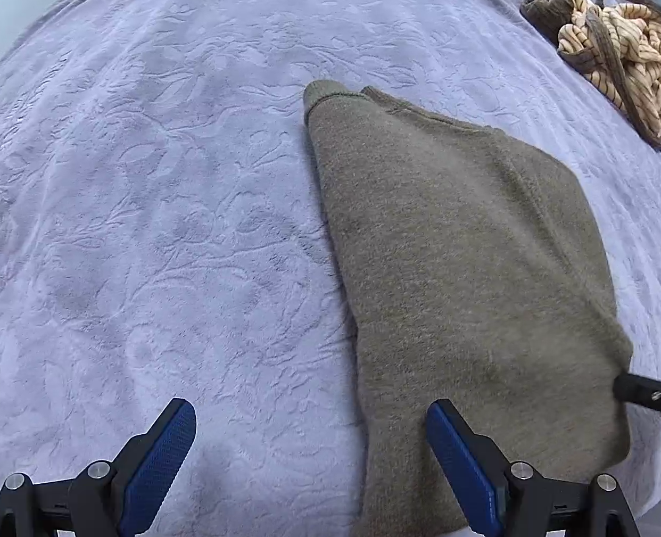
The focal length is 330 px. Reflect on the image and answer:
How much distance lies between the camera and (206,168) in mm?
202

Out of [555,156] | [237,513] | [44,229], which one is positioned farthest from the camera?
[555,156]

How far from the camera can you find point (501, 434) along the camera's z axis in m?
0.125

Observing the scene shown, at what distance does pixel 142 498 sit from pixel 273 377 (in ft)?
0.335

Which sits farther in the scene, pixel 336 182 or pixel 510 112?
pixel 510 112

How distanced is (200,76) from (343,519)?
0.343 metres

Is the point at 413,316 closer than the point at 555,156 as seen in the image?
Yes

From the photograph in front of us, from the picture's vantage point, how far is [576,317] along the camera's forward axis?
15.3cm

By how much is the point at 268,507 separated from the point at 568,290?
0.206m

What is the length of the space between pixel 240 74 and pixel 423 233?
0.209m

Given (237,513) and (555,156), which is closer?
(237,513)

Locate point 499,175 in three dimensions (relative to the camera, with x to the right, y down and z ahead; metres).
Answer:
(0.113, -0.065, 0.194)

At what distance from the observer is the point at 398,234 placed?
5.84 inches

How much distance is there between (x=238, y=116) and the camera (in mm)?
218

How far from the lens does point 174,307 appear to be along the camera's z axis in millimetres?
174

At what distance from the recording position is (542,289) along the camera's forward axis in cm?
15.4

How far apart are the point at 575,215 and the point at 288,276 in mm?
214

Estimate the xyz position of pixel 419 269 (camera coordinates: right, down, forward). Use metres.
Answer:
(0.039, 0.000, 0.141)

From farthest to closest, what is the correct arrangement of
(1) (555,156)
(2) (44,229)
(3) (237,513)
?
1. (1) (555,156)
2. (2) (44,229)
3. (3) (237,513)

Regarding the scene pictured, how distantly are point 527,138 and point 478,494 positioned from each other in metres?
0.325

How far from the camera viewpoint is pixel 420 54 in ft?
0.942

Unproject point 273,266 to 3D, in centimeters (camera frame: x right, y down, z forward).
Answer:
(-3.1, -0.1, 17.9)

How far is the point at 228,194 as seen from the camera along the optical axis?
19.5 cm
